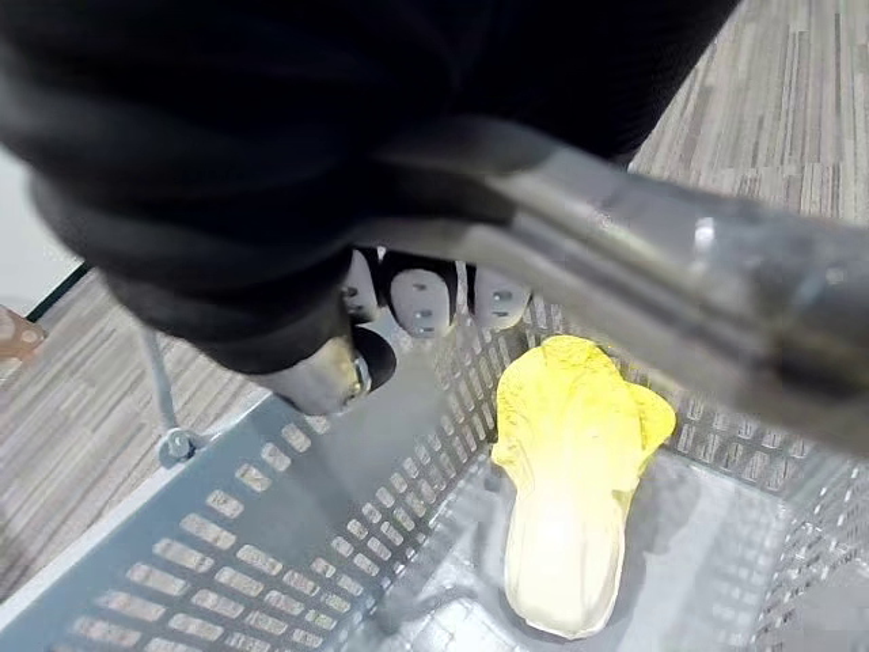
### how far away is the cabbage @ x=569, y=461 from the camera in this shot
26.1cm

### How long is the cabbage @ x=569, y=461?
17.4cm

